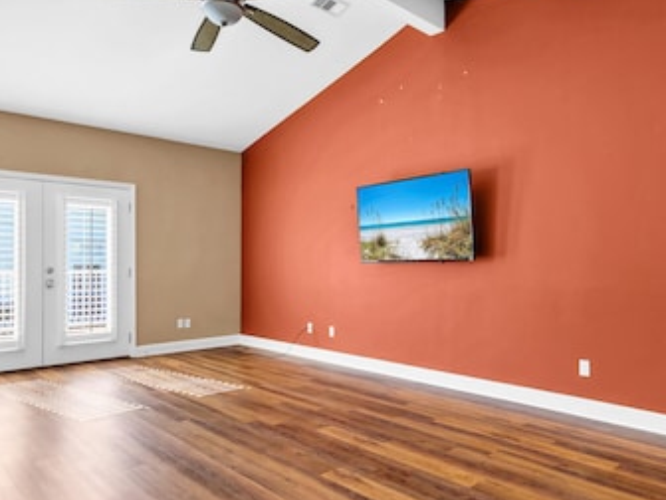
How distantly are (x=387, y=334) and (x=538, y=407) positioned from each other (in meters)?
1.74

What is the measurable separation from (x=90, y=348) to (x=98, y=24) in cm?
370

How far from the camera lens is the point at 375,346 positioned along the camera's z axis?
5632mm

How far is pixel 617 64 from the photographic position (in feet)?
12.6

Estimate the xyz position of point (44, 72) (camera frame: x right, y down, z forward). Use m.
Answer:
(-2.79, -1.73, 5.11)

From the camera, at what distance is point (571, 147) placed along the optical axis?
4.10m

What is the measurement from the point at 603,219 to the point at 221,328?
207 inches

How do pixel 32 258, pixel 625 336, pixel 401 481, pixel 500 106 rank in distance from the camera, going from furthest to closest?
pixel 32 258 → pixel 500 106 → pixel 625 336 → pixel 401 481

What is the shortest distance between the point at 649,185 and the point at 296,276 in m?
4.16

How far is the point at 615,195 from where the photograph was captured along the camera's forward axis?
386 centimetres

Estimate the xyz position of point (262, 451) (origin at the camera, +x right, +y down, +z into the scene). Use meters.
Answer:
(-0.44, 1.28, 3.35)

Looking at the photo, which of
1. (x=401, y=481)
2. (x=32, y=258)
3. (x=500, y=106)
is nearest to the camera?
(x=401, y=481)

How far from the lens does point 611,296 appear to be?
3.88m

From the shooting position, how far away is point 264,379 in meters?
5.31

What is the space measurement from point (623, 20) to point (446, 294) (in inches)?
105

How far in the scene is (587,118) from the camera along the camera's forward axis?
401 centimetres

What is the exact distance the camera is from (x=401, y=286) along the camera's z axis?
17.7 feet

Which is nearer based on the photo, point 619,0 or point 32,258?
point 619,0

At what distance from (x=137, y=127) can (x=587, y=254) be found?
5323 mm

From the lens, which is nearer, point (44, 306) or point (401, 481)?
point (401, 481)

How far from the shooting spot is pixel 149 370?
5.84 meters

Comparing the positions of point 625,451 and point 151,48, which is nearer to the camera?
point 625,451

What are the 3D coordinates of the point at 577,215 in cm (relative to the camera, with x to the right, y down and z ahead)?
(196, -28, 406)
